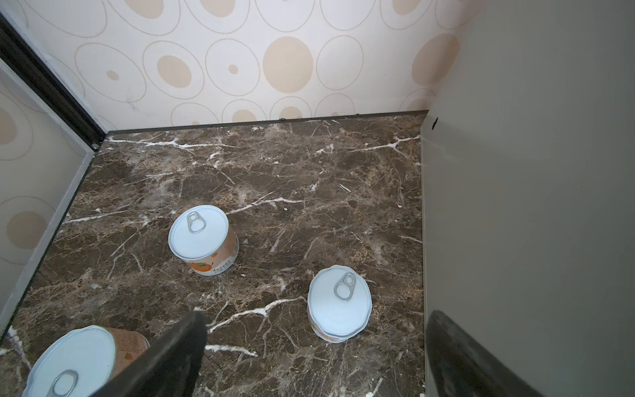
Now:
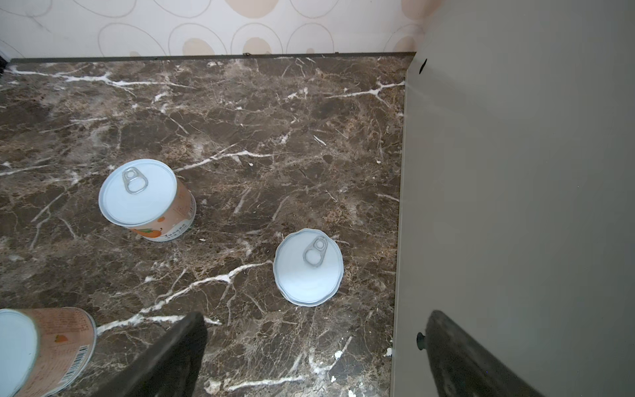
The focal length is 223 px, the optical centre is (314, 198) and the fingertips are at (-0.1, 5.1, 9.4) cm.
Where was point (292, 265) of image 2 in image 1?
[324, 298]
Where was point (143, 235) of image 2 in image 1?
[196, 269]
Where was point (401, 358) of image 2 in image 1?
out of view
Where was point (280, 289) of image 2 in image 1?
[313, 322]
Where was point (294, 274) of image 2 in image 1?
[326, 307]
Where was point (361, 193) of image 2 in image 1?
[385, 235]
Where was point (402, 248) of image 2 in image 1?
[428, 287]
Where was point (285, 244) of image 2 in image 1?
[318, 279]
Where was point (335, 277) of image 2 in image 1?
[364, 311]
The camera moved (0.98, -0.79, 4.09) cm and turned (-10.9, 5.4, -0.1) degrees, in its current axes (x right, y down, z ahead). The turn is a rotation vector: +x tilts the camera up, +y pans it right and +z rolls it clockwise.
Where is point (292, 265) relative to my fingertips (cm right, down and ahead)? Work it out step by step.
Same point in image 1: (324, 298)
Lens distortion: small, but non-square pixels can throw off triangulation
Depth by eye: about 23.3 cm
Right of the camera: about -2.3 cm
Down from the camera: about 6.6 cm
Offset = (right, down, depth) - fingertips = (-2.3, 6.6, 23.3) - (-0.1, 5.1, 9.4) = (-2.2, 1.5, 13.9) cm
Would the fingertips close on that exact spot? no
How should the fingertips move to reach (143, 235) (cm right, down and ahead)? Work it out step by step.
Same point in image 1: (196, 269)
Lens distortion: small
With the camera's turn undone = (196, 269) rotated by (10.9, -5.4, 0.1) degrees = (173, 227)
Parallax in x = 173 - 143 = 30 px
Pixels from centre = 173 - 314 = -141 px
Depth = (focal length * move right - pixels from centre * move ahead) / parallax = (223 * 0.98 - (-141) * 4.09) / 30 = (218.54 - (-576.69)) / 30 = 795.23 / 30 = 26.5 cm
Right of the camera: about -20.4 cm
Down from the camera: about 4.1 cm
Offset = (right, down, depth) - fingertips = (-20.4, 4.1, 26.5) - (-0.1, 5.1, 9.4) = (-20.3, -1.0, 17.1) cm
Would the fingertips close on that exact spot? no
